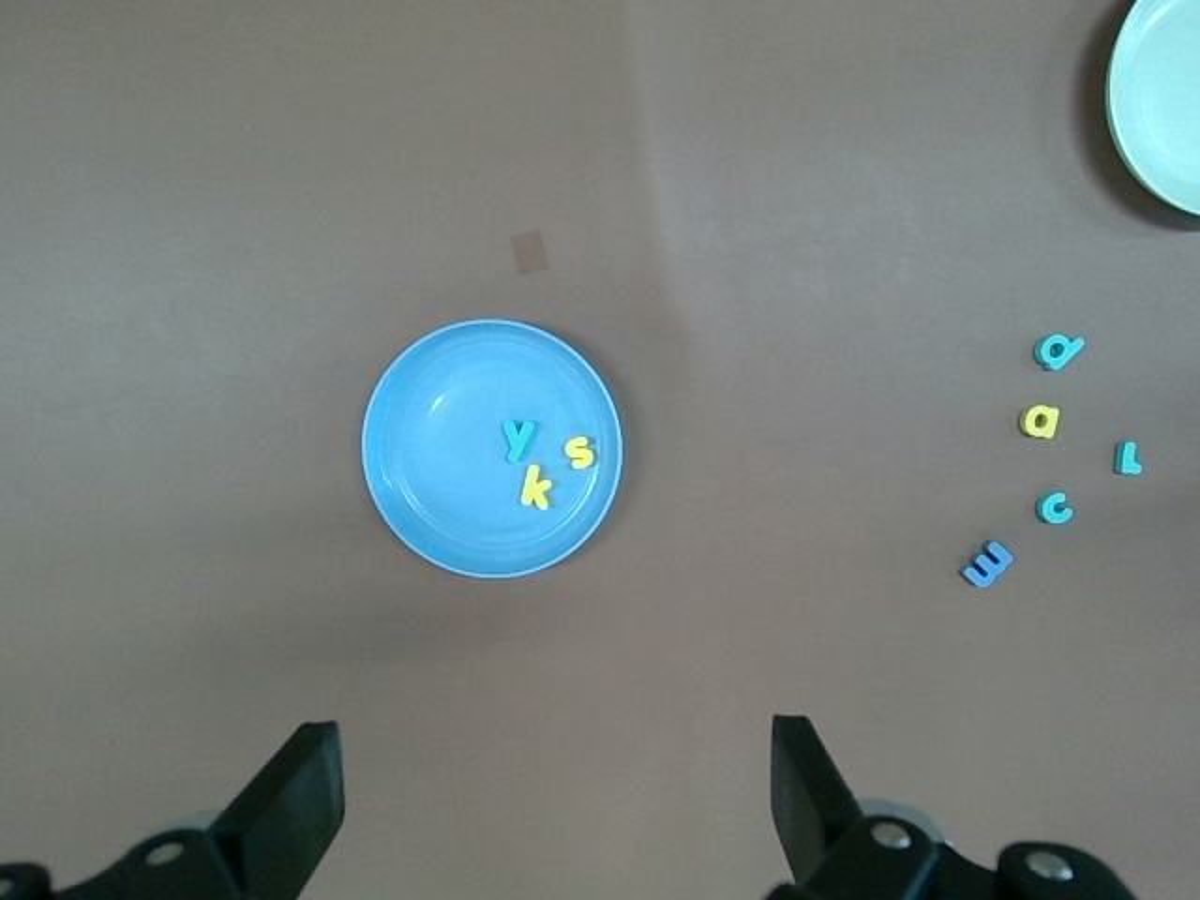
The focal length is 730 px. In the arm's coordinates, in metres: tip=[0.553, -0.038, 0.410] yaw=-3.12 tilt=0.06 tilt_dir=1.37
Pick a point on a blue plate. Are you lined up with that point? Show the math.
Blue plate: pixel (439, 467)
Spot straight below the gripper: (600, 461)
Offset right in the image ≈ -0.126 m
Offset up in the image ≈ -0.004 m
Image right, in the arm's axes = (cos(yaw), sin(yaw)) = (cos(-3.12), sin(-3.12)) = (-1.000, -0.022)
Image up, in the arm's axes = (-sin(yaw), cos(yaw)) = (0.022, -1.000)
Move = offset right × image right + offset up × image up = -0.126 × (-1.000, -0.022) + (-0.004) × (0.022, -1.000) = (0.126, 0.007) m
New position = tip + move = (0.553, -0.038) + (0.126, 0.007) = (0.679, -0.031) m
Distance to move = √(0.126² + 0.007²) = 0.126 m
Lined up (within 0.02 m)? 0.126 ≥ 0.02, so no
